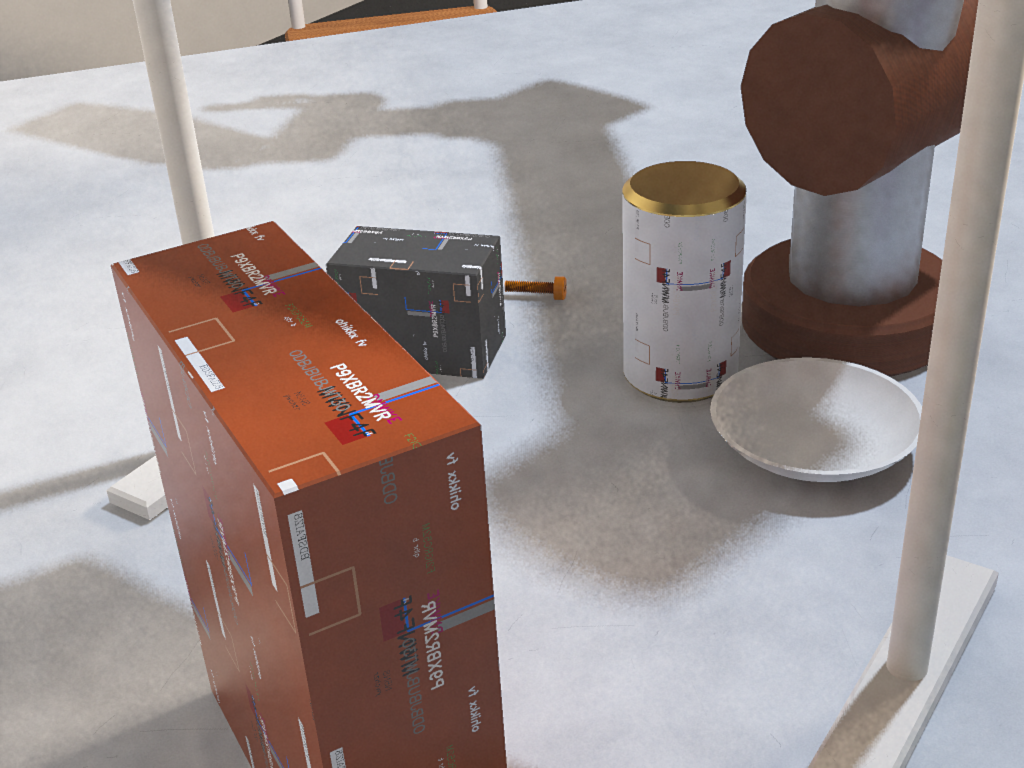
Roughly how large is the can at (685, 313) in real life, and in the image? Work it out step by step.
True size ≈ 13.3 cm
Edges: (685, 161), (685, 402)
Apparent size = 402 - 161 = 241 px
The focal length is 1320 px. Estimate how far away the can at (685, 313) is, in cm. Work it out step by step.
Depth = focal length · true size / apparent size = 1320 · 13.3 / 241 = 72.8 cm
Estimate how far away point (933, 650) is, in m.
0.554
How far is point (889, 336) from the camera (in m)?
0.738
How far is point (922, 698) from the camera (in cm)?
53.1
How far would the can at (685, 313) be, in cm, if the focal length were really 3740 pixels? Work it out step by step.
Depth = focal length · true size / apparent size = 3740 · 13.3 / 241 = 206.4 cm
